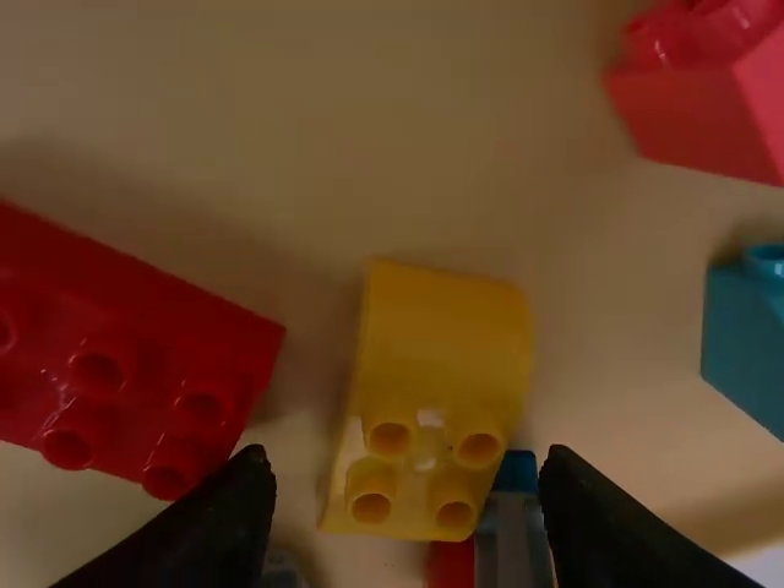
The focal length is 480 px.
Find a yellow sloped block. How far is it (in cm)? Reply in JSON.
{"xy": [447, 349], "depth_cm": 8.4}
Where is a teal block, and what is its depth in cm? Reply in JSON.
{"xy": [747, 337], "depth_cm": 9.7}
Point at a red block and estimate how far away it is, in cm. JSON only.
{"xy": [121, 366], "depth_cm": 7.5}
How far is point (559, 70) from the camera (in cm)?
8.5
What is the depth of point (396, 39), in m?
0.080
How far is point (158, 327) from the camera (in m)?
0.076
